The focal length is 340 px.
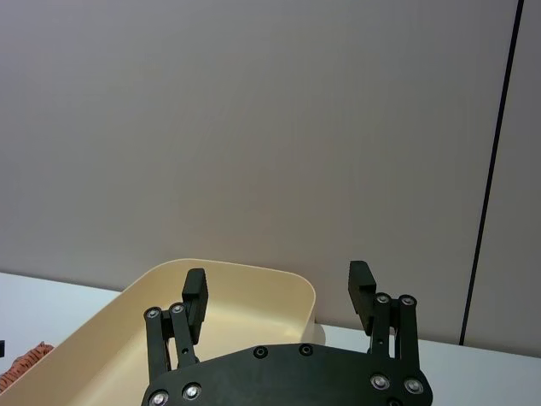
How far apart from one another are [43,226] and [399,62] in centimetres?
58.3

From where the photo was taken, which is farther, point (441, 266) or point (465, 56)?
point (441, 266)

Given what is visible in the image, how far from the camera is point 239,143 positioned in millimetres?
380

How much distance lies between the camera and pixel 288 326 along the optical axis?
44.4 cm

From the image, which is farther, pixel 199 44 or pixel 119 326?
pixel 119 326

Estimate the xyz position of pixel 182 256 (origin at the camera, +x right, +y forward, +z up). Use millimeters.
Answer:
(-129, 492, -79)

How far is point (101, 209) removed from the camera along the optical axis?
1.637ft

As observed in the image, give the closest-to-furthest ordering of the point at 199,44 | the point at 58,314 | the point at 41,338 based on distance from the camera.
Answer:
the point at 199,44, the point at 41,338, the point at 58,314

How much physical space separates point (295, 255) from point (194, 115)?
0.209 meters

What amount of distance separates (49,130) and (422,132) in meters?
0.472

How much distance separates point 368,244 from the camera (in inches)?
15.27

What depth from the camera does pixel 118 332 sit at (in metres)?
0.420

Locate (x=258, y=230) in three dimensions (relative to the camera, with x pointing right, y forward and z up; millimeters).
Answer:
(-15, 427, -35)

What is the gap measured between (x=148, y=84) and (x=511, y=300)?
0.469 m

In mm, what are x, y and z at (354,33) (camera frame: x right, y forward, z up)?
(75, 300, 152)

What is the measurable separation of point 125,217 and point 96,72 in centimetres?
20.1

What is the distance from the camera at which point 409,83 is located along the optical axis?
0.303m

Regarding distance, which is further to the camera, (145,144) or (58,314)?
(58,314)

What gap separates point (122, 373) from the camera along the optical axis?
1.325 feet

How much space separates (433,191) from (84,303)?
540 mm

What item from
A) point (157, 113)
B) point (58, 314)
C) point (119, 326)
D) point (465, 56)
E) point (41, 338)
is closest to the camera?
point (465, 56)

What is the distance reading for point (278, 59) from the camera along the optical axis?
329 millimetres

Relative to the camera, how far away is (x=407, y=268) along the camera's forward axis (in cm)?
38.6
